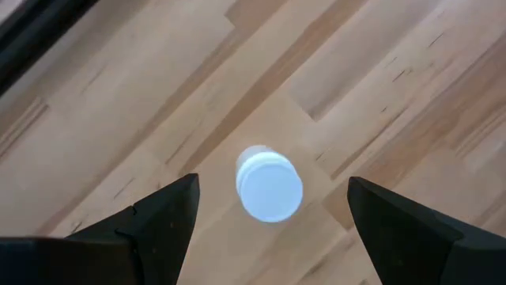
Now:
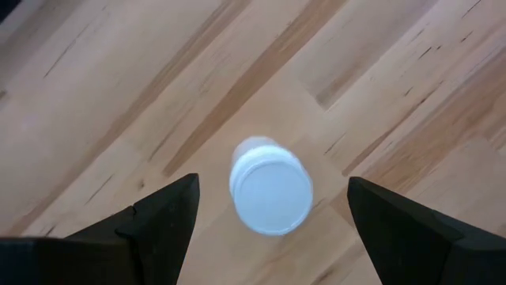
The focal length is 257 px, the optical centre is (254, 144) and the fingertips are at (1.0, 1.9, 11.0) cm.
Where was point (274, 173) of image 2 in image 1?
[273, 173]
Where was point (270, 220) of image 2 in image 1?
[268, 215]
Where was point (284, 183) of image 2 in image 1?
[280, 181]
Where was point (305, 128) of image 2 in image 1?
[298, 138]
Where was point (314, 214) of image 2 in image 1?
[306, 212]
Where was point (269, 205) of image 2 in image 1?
[268, 199]
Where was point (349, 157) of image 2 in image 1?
[336, 164]
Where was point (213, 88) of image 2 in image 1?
[219, 106]
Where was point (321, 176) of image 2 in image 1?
[312, 179]
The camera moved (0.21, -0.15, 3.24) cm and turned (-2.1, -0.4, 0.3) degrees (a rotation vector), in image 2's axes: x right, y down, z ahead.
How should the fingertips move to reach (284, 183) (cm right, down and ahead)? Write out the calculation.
Match in image 1: (280, 181)
Lens distortion: small
Without the rotation = (280, 181) rotated by (2.1, 0.4, -0.3) degrees = (282, 171)
Parallax in y = 171 − 183 = -12 px
Pixels from centre = 171 − 144 = 27 px
Depth = (focal length × move down − pixels from centre × move ahead) ÷ parallax = (257 × (-0.15) − 27 × 3.24) ÷ (-12) = (-38.55 − 87.48) ÷ (-12) = -126.03 ÷ (-12) = 10.5 cm
Right of the camera = (x − centre x) × depth ÷ focal length = (284 − 254) × 10.5 ÷ 257 = 1.2 cm
Down from the camera = (y − centre y) × depth ÷ focal length = (183 − 144) × 10.5 ÷ 257 = 1.6 cm
From the fingertips = (right, down, depth) − fingertips = (1.2, 1.6, 10.5) − (1.0, 1.9, 11.0) = (0.2, -0.3, -0.5) cm
Would the fingertips close on that exact spot? yes
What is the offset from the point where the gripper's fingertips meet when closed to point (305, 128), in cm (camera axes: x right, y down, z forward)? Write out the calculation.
Match in image 1: (298, 138)
Lens distortion: small
Without the rotation = (298, 138) rotated by (2.1, 0.4, -0.3) degrees = (300, 128)
Parallax in x = 300 − 305 = -5 px, too small to triangulate
Depth ≈ 18.3 cm
Right of the camera = (x − centre x) × depth ÷ focal length = (305 − 254) × 18.3 ÷ 257 = 3.6 cm
Down from the camera = (y − centre y) × depth ÷ focal length = (128 − 144) × 18.3 ÷ 257 = -1.1 cm
From the fingertips = (right, down, depth) − fingertips = (3.6, -1.1, 18.3) − (1.0, 1.9, 11.0) = (2.6, -3.0, 7.3) cm
Would the fingertips close on that exact spot? no
